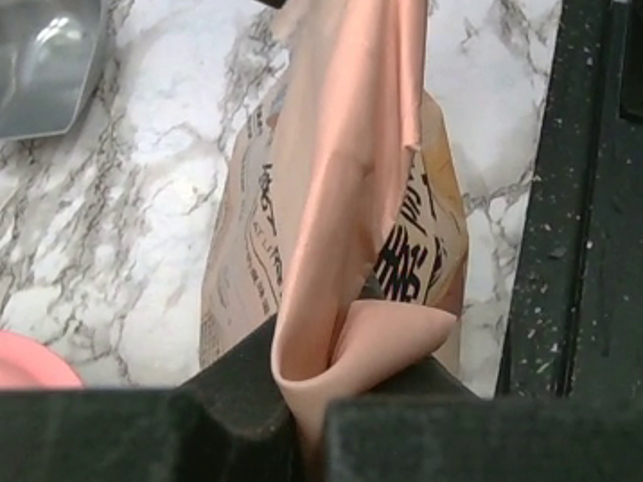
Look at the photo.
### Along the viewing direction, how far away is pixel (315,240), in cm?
about 8.9 cm

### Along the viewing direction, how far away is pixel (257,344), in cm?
about 9.9 cm

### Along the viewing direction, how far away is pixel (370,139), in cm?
about 9.5 cm

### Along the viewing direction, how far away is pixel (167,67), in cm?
about 49.1 cm

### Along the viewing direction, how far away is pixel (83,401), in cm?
about 3.6 cm

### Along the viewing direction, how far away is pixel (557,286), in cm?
about 39.0 cm

